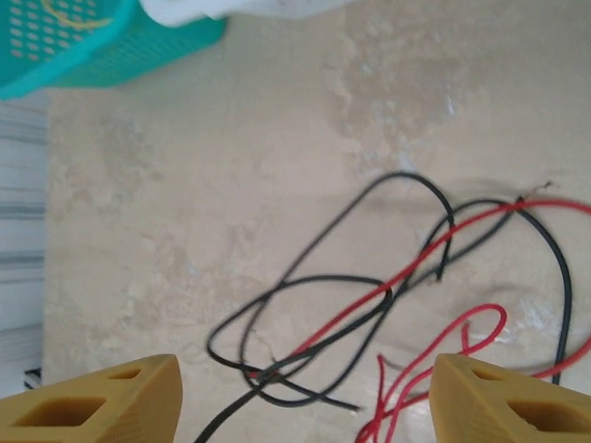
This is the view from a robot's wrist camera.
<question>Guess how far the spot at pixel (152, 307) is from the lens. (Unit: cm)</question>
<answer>About 41.8 cm</answer>
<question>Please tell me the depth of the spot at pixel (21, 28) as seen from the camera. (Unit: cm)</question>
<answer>About 41.5 cm</answer>
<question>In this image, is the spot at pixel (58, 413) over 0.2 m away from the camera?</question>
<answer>Nope</answer>
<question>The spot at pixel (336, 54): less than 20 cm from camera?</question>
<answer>Nope</answer>
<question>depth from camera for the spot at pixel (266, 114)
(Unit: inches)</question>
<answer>About 12.6 in</answer>
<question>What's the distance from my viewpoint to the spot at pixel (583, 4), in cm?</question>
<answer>About 19.4 cm</answer>
